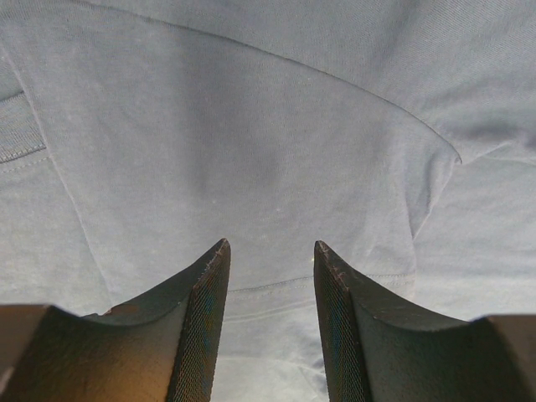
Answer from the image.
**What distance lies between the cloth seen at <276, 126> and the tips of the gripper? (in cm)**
6.4 centimetres

